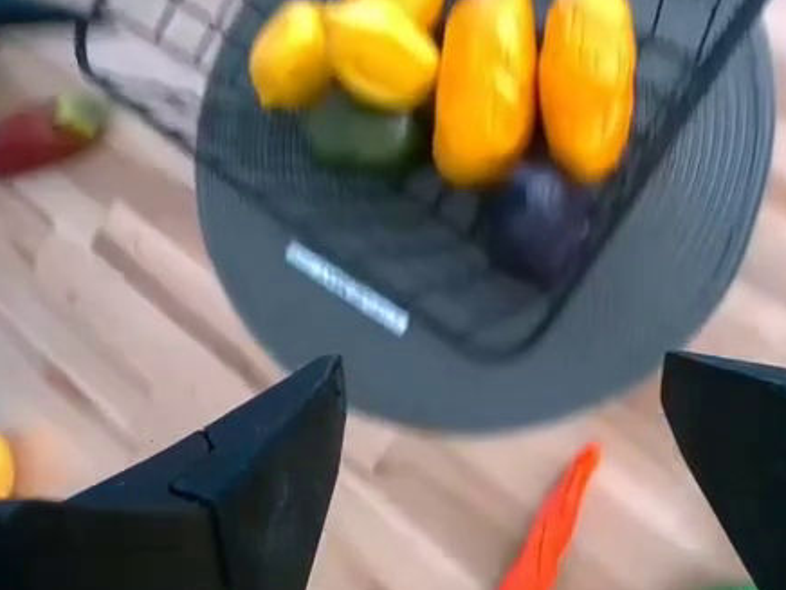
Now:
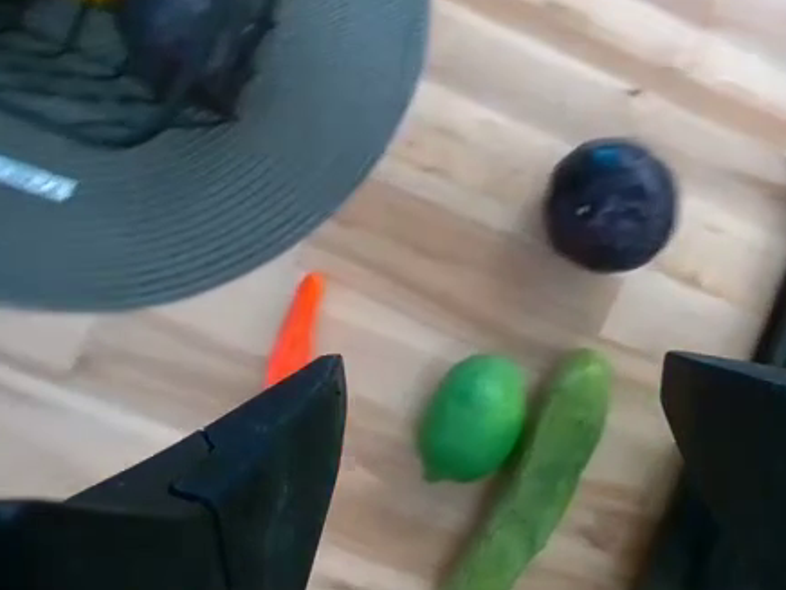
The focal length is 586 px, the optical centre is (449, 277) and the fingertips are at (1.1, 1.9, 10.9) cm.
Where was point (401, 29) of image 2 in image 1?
[723, 231]
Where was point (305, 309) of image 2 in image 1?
[580, 476]
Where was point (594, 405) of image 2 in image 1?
out of view
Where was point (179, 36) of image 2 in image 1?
[530, 235]
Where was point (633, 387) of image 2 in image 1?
out of view
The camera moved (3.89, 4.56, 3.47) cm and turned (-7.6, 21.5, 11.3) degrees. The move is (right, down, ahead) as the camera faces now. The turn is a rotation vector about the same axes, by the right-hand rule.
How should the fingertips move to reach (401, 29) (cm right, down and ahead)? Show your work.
In image 1: (723, 231)
Lens distortion: small
With the camera's turn undone = (723, 231) rotated by (7.6, -21.5, -11.3) degrees = (469, 130)
Parallax in y = 130 - 29 = 101 px
Pixels from centre = 130 - 277 = -147 px
Depth = (focal length * move down - pixels from centre * move ahead) / parallax = (586 * 4.56 - (-147) * 3.47) / 101 = (2672.16 - (-510.09)) / 101 = 3182.25 / 101 = 31.5 cm
Right of the camera = (x - centre x) * depth / focal length = (401 - 449) * 31.5 / 586 = -2.6 cm
Down from the camera = (y - centre y) * depth / focal length = (29 - 277) * 31.5 / 586 = -13.3 cm
Offset = (right, down, depth) - fingertips = (-2.6, -13.3, 31.5) - (1.1, 1.9, 10.9) = (-3.7, -15.2, 20.6) cm
Would the fingertips close on that exact spot? no
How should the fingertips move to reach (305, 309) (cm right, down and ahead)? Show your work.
In image 1: (580, 476)
Lens distortion: small
With the camera's turn undone = (580, 476) rotated by (7.6, -21.5, -11.3) degrees = (385, 382)
Parallax in x = 385 - 305 = 80 px
Pixels from centre = 385 - 449 = -64 px
Depth = (focal length * move right - pixels from centre * move ahead) / parallax = (586 * 3.89 - (-64) * 3.47) / 80 = (2279.54 - (-222.08)) / 80 = 2501.62 / 80 = 31.3 cm
Right of the camera = (x - centre x) * depth / focal length = (305 - 449) * 31.3 / 586 = -7.7 cm
Down from the camera = (y - centre y) * depth / focal length = (309 - 277) * 31.3 / 586 = 1.7 cm
Offset = (right, down, depth) - fingertips = (-7.7, 1.7, 31.3) - (1.1, 1.9, 10.9) = (-8.8, -0.2, 20.4) cm
Would the fingertips close on that exact spot? no
